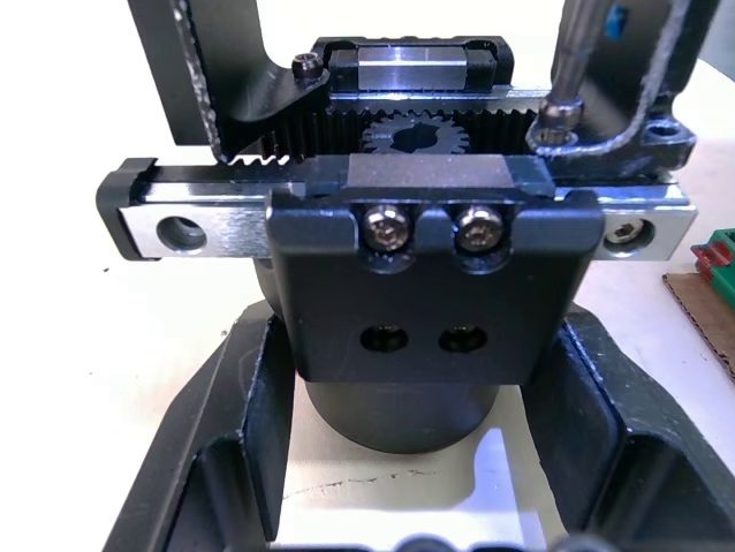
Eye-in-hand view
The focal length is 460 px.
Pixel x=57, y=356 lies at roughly 5 inches from the camera.
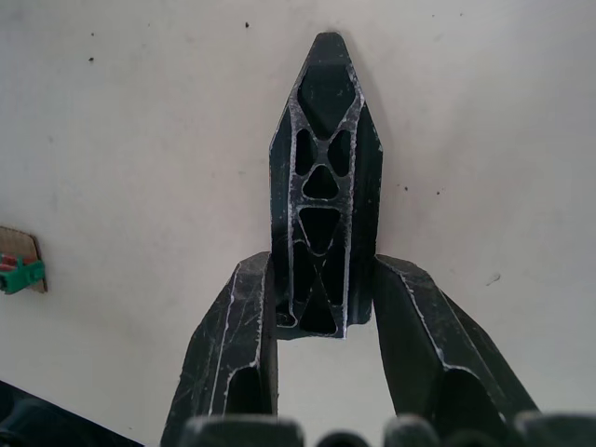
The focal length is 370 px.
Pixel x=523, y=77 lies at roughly 3 inches from the camera.
